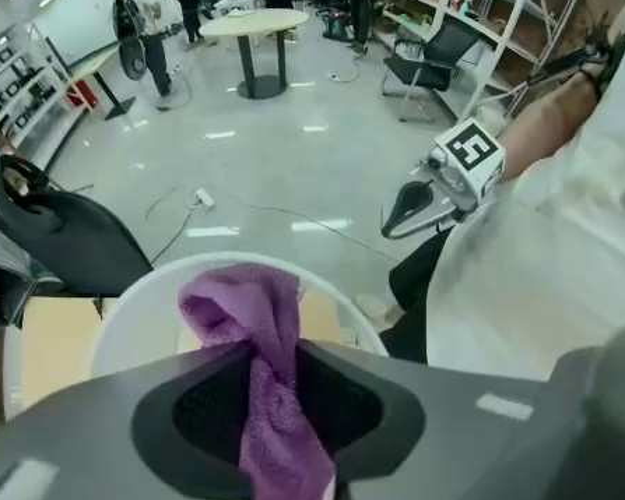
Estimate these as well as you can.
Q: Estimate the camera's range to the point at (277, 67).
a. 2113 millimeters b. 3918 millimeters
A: a
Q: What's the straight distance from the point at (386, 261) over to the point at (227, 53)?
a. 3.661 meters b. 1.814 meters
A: a
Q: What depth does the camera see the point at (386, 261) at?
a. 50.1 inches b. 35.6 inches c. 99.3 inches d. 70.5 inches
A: a
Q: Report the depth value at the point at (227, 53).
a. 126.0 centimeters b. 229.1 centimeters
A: b
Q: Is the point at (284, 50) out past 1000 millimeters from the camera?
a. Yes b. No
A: a
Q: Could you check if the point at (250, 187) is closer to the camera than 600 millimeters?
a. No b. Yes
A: a
